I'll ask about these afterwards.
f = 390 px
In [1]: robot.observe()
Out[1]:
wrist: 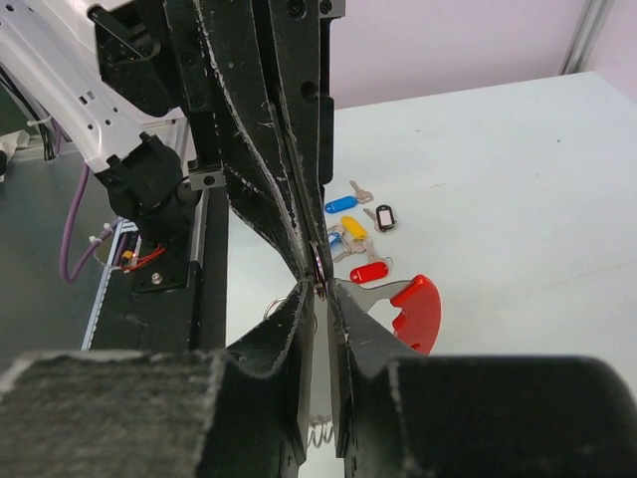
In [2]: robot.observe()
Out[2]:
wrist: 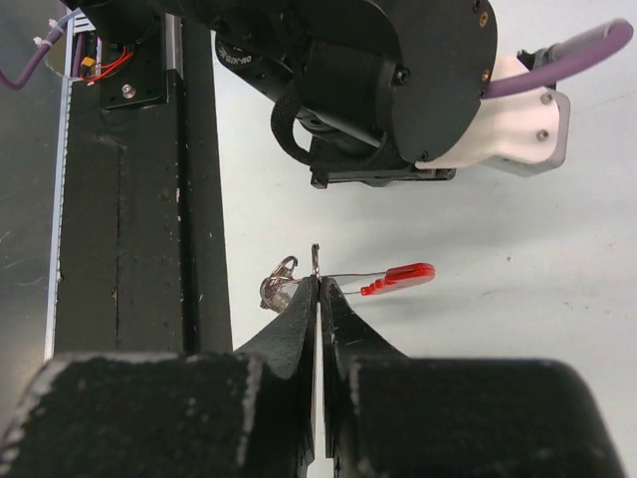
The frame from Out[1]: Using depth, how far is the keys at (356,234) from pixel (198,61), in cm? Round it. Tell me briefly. approx 37 cm
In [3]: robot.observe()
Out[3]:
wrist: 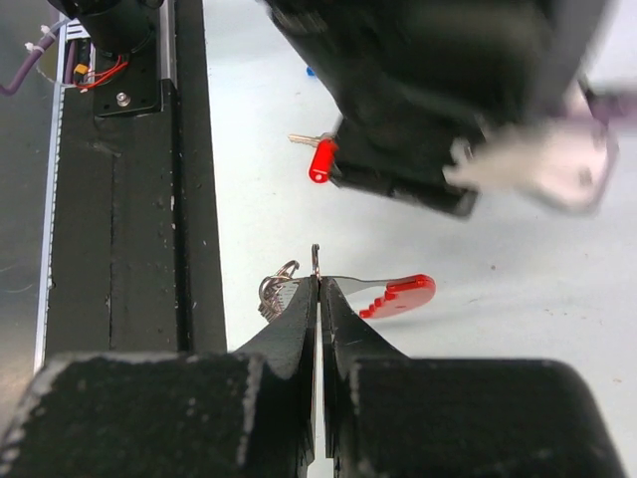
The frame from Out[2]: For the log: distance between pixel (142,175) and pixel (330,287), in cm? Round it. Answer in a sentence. They're about 32 cm apart.
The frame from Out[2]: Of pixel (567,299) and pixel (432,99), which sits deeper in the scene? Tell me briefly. pixel (567,299)
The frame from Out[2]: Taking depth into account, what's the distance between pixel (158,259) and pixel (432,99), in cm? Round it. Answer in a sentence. The distance is about 30 cm.
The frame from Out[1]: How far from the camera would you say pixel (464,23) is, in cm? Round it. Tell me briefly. About 70 cm.
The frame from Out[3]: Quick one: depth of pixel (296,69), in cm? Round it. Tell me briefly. Around 43 cm.
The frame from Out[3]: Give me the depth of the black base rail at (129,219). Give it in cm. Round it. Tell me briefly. Approximately 38 cm.
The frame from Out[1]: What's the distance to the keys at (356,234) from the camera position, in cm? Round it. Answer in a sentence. The camera is 52 cm from the keys at (356,234).
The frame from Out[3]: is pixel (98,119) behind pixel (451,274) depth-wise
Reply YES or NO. YES.
